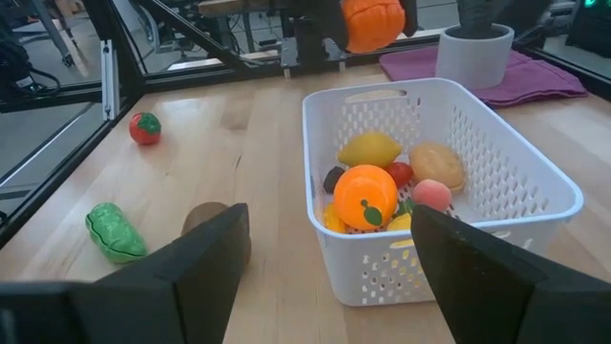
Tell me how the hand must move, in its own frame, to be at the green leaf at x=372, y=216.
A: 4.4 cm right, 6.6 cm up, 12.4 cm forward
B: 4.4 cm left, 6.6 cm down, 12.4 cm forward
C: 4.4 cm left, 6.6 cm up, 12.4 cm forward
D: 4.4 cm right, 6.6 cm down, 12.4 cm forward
D
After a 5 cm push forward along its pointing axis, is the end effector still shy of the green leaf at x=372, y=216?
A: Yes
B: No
A
